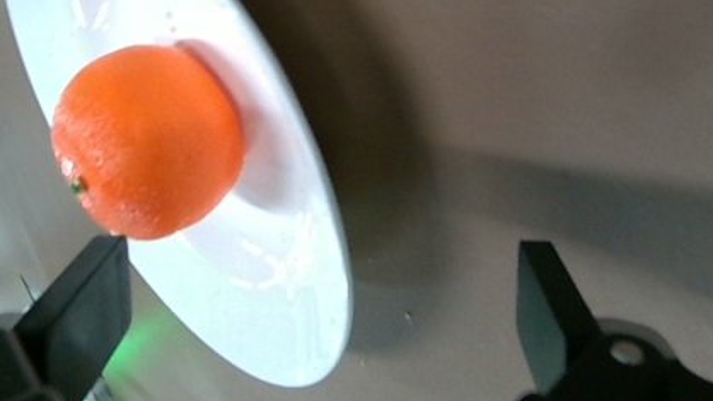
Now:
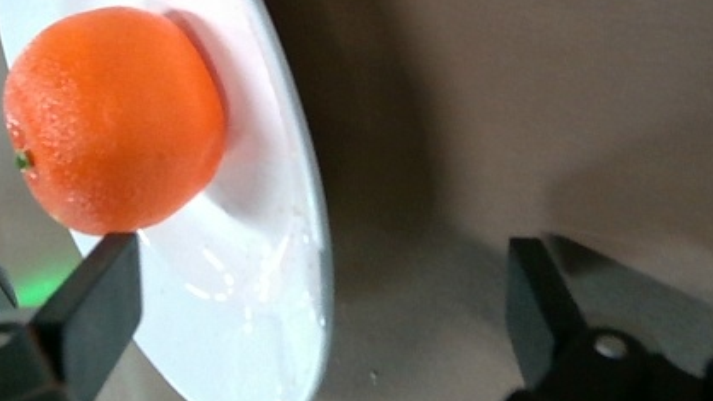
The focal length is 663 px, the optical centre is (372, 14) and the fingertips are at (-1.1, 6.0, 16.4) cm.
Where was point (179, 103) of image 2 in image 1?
[198, 112]
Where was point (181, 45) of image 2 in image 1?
[191, 66]
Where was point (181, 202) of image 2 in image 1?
[215, 198]
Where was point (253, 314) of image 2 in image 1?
[294, 293]
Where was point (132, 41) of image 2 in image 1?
[149, 70]
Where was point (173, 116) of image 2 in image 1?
[194, 124]
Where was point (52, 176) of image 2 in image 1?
[102, 192]
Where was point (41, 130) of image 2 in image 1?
[87, 154]
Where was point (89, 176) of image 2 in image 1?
[133, 184]
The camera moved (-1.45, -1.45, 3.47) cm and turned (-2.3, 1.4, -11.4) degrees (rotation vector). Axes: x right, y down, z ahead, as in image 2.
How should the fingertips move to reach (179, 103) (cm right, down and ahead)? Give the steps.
In image 1: (198, 112)
Lens distortion: small
Without the rotation = (198, 112) rotated by (2.3, -1.4, 11.4) degrees = (168, 48)
Shift in y = 48 - 103 = -55 px
Pixels from centre = 48 - 14 = 34 px
Depth = (focal length * move down - pixels from centre * move ahead) / shift = (663 * (-1.45) - 34 * 3.47) / (-55) = (-961.35 - 117.98) / (-55) = -1079.33 / (-55) = 19.6 cm
Right of the camera = (x - centre x) * depth / focal length = (179 - 372) * 19.6 / 663 = -5.7 cm
Down from the camera = (y - centre y) * depth / focal length = (103 - 14) * 19.6 / 663 = 2.6 cm
Offset = (right, down, depth) - fingertips = (-5.7, 2.6, 19.6) - (-1.1, 6.0, 16.4) = (-4.6, -3.4, 3.2) cm
Between the fingers? no
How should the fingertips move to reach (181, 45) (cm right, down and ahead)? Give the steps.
In image 1: (191, 66)
Lens distortion: small
Without the rotation = (191, 66) rotated by (2.3, -1.4, 11.4) degrees = (170, 1)
Shift in y = 1 - 45 = -44 px
Pixels from centre = 1 - 14 = -13 px
Depth = (focal length * move down - pixels from centre * move ahead) / shift = (663 * (-1.45) - (-13) * 3.47) / (-44) = (-961.35 - (-45.11)) / (-44) = -916.24 / (-44) = 20.8 cm
Right of the camera = (x - centre x) * depth / focal length = (181 - 372) * 20.8 / 663 = -6.0 cm
Down from the camera = (y - centre y) * depth / focal length = (45 - 14) * 20.8 / 663 = 1.0 cm
Offset = (right, down, depth) - fingertips = (-6.0, 1.0, 20.8) - (-1.1, 6.0, 16.4) = (-4.9, -5.0, 4.4) cm
Between the fingers? no
